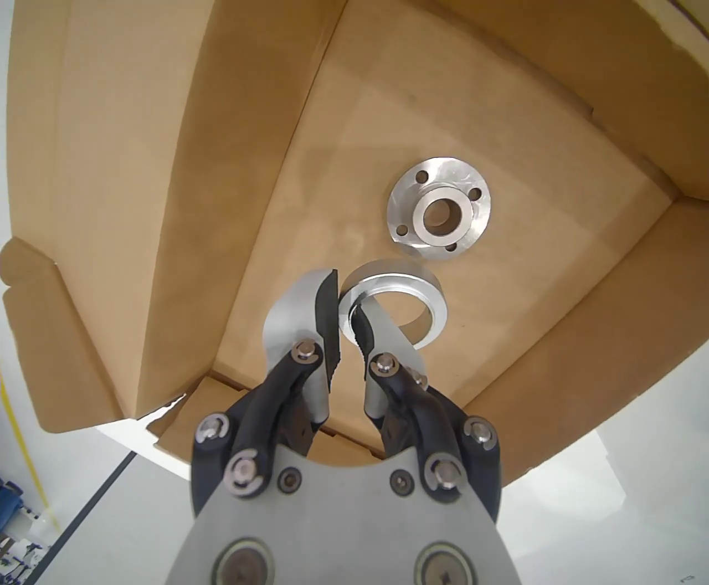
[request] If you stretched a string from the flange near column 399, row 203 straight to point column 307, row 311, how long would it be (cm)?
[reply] 8.9 cm
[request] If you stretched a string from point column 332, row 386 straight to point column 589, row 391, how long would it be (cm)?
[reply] 17.1 cm
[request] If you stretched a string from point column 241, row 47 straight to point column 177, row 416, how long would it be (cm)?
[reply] 24.1 cm
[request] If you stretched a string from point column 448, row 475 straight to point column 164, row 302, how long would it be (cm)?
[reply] 15.6 cm
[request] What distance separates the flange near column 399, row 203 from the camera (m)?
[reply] 0.147 m
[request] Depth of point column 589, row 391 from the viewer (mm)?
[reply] 135 mm
